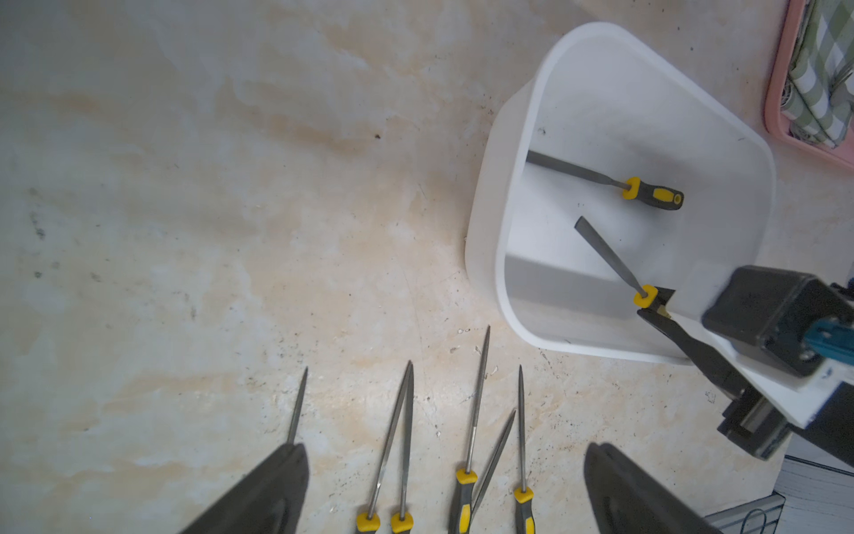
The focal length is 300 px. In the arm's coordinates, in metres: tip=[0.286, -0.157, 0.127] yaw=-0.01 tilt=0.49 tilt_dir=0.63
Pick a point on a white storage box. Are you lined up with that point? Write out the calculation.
White storage box: pixel (609, 110)
Going straight down, the gripper lands at: (365, 328)
Error right in the picture ≈ 0.167 m
Error up in the picture ≈ 0.135 m
Picture right, in the arm's axes = (cos(yaw), sin(yaw)) = (cos(-0.01), sin(-0.01)) = (1.000, -0.010)
Picture up, in the arm's axes = (-sin(yaw), cos(yaw)) = (0.010, 1.000)
Move = error right × picture right + error up × picture up = 0.167 × (1.000, -0.010) + 0.135 × (0.010, 1.000) = (0.168, 0.133) m
Target = tip + move = (0.286, -0.157) + (0.168, 0.133) = (0.454, -0.024) m
Distance to move = √(0.168² + 0.133²) = 0.214 m
Lined up (within 0.02 m)? 0.214 ≥ 0.02, so no
